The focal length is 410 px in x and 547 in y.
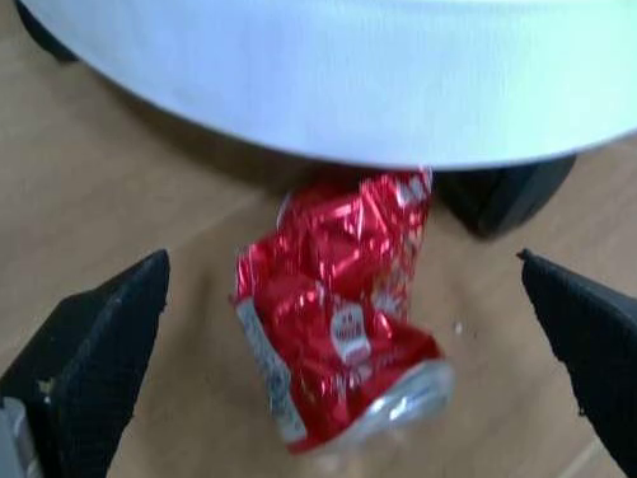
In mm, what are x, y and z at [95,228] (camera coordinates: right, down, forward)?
(-105, -4, 188)

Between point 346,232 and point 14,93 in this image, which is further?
point 14,93

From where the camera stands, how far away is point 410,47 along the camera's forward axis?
0.11 metres

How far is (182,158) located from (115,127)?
40 mm

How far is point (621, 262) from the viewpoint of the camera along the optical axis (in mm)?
201

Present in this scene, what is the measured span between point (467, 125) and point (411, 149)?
0.02 m

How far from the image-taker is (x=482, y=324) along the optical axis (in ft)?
0.60

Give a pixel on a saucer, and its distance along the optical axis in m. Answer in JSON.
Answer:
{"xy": [380, 64], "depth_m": 0.115}

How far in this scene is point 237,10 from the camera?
0.11 m

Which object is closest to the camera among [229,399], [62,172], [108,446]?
[108,446]

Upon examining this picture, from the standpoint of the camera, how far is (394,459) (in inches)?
6.24

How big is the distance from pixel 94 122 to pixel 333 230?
0.494 feet

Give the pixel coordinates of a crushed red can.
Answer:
(337,323)

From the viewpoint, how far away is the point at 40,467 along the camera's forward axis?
67 millimetres

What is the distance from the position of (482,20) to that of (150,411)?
0.498 ft

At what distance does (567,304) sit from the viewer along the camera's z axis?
0.10 m

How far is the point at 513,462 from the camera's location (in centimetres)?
16.2

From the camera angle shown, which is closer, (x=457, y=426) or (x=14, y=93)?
(x=457, y=426)

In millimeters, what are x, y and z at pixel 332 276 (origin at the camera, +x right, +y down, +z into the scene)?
(4, 9, 135)
